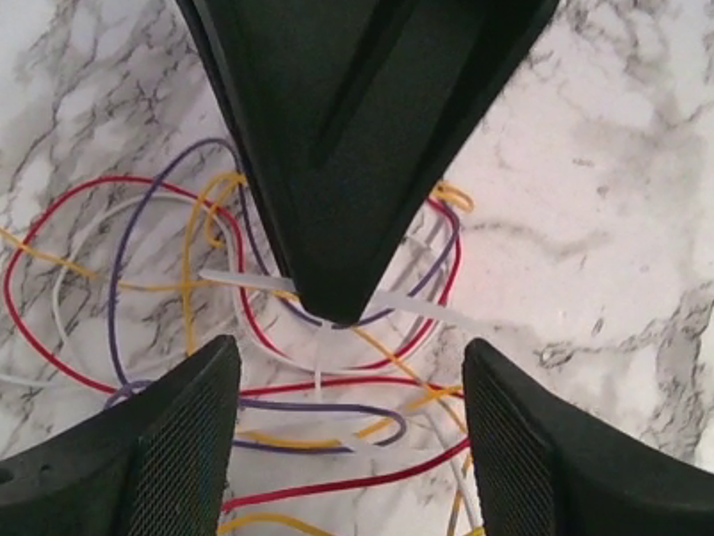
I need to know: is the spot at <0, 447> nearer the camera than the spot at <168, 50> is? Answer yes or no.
yes

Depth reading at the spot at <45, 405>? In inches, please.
9 in

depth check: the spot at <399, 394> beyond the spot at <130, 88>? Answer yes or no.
no

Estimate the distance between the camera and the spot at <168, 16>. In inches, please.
13 in

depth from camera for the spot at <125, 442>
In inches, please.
4 in

